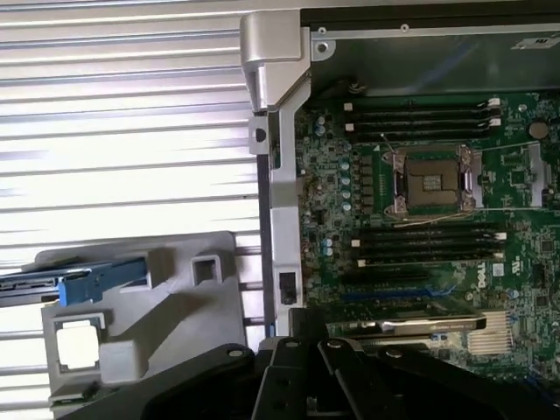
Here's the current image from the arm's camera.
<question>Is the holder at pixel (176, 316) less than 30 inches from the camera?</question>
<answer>yes</answer>
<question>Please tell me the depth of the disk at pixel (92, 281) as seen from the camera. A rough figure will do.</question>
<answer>Relative to the camera, the disk at pixel (92, 281) sits at a depth of 9 inches.</answer>
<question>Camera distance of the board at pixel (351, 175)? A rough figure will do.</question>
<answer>The board at pixel (351, 175) is at a depth of 14 inches.</answer>
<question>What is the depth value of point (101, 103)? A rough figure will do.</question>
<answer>Point (101, 103) appears at a camera distance of 15 inches.</answer>
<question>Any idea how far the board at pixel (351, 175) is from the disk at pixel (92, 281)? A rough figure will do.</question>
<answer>As the crow flies, the board at pixel (351, 175) to the disk at pixel (92, 281) is 10 inches.</answer>
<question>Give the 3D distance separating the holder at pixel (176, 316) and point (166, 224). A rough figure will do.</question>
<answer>The 3D distance between the holder at pixel (176, 316) and point (166, 224) comes to 4 inches.</answer>
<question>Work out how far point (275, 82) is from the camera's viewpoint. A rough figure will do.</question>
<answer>Point (275, 82) lies at roughly 8 inches from the camera.</answer>
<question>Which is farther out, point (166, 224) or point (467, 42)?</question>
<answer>Of the pair point (166, 224) and point (467, 42), the one farther out is point (166, 224).</answer>
